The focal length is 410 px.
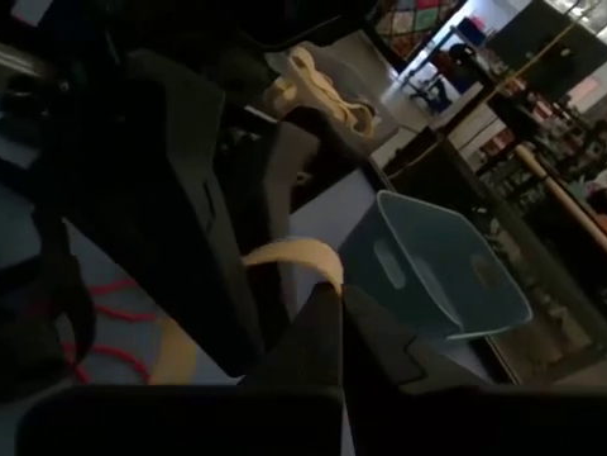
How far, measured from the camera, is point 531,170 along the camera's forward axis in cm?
279.6

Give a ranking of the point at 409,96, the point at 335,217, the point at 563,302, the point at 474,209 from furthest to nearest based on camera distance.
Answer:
the point at 409,96 > the point at 563,302 > the point at 474,209 > the point at 335,217

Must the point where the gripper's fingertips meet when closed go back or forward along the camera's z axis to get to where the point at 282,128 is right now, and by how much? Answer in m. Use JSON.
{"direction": "forward", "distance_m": 0.036}

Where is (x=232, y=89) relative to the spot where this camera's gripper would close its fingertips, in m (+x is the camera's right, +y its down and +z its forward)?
(-0.036, -0.069, 0.040)

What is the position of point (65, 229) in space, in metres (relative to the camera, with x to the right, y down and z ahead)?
(-0.127, 0.001, 0.218)

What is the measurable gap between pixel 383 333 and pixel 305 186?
0.136m

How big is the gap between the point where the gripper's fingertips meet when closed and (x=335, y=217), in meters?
0.367

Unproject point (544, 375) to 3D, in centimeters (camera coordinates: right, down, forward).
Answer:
(152.2, 93.2, 257.7)

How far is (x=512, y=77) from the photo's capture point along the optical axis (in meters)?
2.766

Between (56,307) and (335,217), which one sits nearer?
(56,307)

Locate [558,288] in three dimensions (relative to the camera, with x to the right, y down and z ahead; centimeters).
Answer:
(159.7, 37.7, 256.3)

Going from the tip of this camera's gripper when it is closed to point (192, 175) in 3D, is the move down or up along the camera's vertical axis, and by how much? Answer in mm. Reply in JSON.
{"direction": "up", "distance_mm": 33}

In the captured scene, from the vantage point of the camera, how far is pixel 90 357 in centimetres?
21.1

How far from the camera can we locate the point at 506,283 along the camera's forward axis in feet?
1.519

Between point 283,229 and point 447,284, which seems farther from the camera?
point 447,284

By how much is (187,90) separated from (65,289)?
141 millimetres

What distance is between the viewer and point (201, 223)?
0.103 metres

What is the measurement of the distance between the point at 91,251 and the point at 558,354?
3280 mm

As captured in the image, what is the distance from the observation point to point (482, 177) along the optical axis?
2809mm

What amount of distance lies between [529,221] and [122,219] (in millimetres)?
3119

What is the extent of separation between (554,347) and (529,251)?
0.735m

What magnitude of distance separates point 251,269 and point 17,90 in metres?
0.076

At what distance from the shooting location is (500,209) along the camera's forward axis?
2.782 meters

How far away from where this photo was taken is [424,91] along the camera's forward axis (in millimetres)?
4316

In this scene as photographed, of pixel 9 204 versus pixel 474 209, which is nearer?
pixel 9 204

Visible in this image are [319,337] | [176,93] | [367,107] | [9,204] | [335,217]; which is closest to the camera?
[319,337]

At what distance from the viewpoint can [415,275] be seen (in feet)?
1.070
